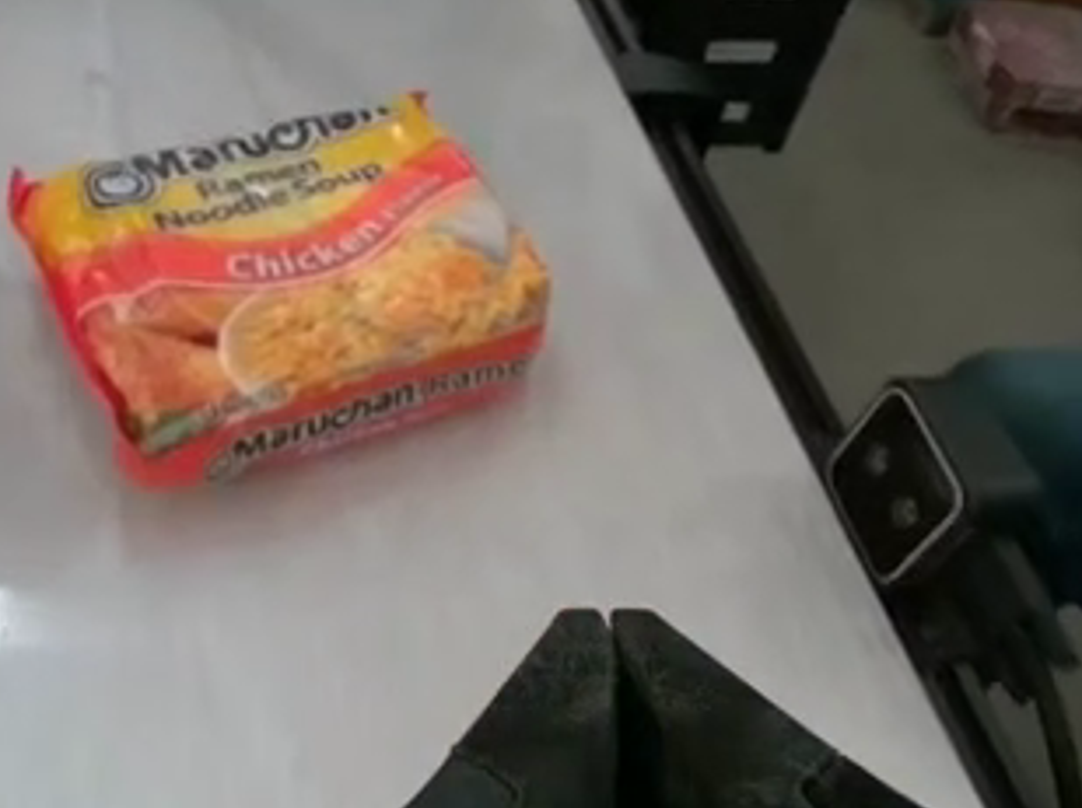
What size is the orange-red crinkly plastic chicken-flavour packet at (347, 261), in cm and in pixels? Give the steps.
Actual span ≈ 12.2 cm
Edge pixels: (71, 342), (501, 217)
Span in pixels = √((501 − 71)² + (342 − 217)²) = 448 px
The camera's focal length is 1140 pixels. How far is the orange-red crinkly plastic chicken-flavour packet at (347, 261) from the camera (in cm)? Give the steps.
Depth = focal length × actual span ÷ span in pixels = 1140 × 12.2 ÷ 448 = 31.0 cm
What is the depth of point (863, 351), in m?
1.607
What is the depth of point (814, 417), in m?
0.372
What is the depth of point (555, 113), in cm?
42.5
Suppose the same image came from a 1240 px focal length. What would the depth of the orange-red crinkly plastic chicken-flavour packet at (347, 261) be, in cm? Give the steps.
Depth = focal length × actual span ÷ span in pixels = 1240 × 12.2 ÷ 448 = 33.8 cm
